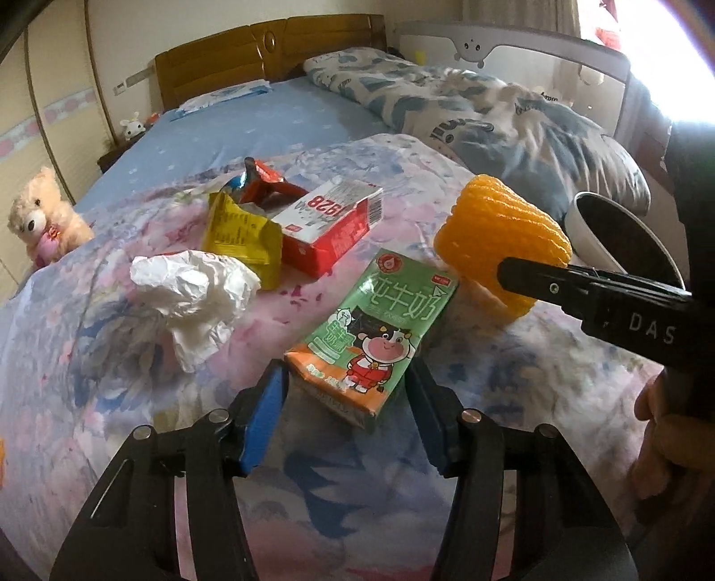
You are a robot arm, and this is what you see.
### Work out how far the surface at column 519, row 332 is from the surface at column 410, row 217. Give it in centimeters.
12.9 centimeters

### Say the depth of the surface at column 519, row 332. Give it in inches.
5.7 inches

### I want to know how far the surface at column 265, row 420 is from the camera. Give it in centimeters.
8.5 centimeters

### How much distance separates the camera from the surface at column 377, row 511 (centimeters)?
9.4 centimeters

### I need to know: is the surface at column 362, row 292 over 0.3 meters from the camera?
no

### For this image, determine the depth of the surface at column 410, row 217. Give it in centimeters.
22.3 centimeters

